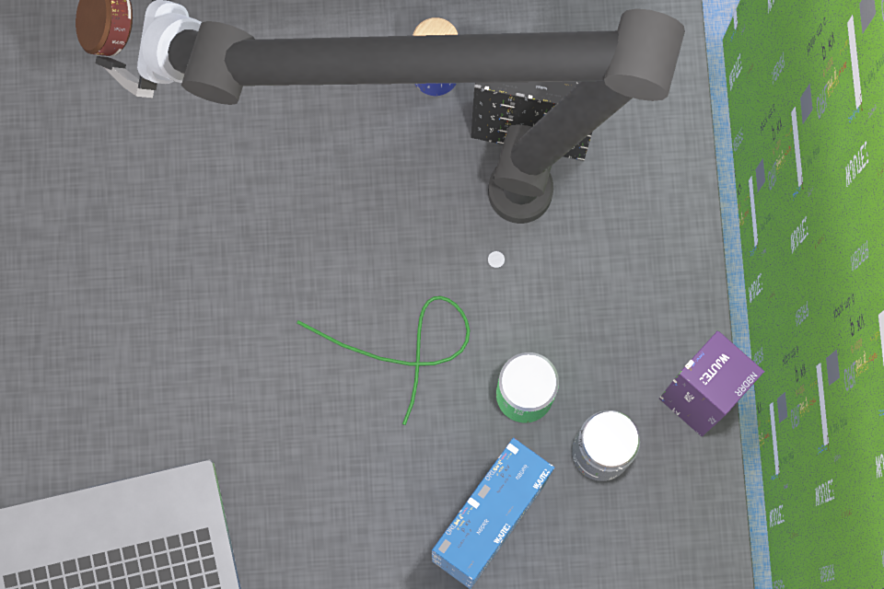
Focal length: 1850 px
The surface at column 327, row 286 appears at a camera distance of 2.4 m.
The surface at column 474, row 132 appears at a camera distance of 2.4 m.
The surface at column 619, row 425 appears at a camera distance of 2.2 m.
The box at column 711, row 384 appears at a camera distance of 2.2 m.
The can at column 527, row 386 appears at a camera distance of 2.3 m.
